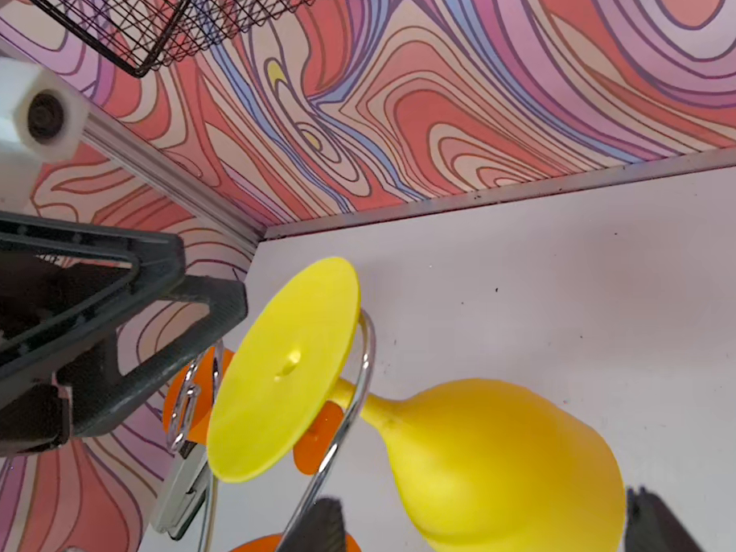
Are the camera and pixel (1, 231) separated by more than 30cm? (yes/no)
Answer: no
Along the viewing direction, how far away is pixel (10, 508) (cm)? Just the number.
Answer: 75.3
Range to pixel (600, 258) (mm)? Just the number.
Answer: 520
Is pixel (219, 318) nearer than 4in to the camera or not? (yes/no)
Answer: no
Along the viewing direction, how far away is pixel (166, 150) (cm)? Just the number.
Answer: 85.3
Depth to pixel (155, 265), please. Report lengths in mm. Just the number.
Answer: 194
